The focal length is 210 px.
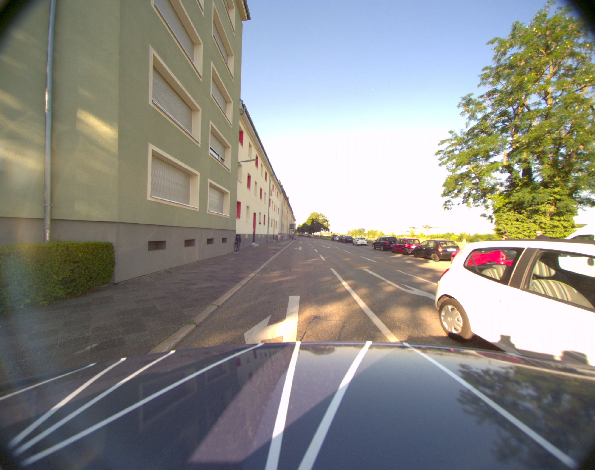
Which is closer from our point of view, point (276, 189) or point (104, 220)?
point (104, 220)

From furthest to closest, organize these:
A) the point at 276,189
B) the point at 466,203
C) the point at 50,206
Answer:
the point at 276,189 > the point at 466,203 > the point at 50,206

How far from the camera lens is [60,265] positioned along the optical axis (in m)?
3.99

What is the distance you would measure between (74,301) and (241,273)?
4854mm

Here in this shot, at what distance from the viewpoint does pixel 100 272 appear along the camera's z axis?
188 inches

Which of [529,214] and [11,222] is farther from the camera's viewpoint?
[529,214]

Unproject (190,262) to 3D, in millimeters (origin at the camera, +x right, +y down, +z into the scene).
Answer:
(-4677, 1102, 9010)

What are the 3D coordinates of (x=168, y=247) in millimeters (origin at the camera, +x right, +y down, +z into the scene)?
(-4688, 371, 7518)

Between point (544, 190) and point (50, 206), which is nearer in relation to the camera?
point (50, 206)

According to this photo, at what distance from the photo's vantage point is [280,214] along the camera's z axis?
4484 cm

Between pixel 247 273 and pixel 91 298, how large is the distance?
15.1 feet

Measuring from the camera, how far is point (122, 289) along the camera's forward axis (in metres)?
5.47

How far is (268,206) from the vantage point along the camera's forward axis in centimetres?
2991

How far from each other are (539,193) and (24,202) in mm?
22211

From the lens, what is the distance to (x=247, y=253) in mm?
15996

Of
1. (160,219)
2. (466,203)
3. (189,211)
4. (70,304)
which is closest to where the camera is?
(70,304)

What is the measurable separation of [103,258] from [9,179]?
2267 millimetres

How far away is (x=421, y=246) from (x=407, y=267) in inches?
241

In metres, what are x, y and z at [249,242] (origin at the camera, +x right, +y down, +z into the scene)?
(-4.78, 0.51, 20.20)

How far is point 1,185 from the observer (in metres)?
4.26

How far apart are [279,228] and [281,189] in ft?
26.1

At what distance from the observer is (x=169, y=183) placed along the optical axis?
7.91 metres

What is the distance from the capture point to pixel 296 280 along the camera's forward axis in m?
7.33
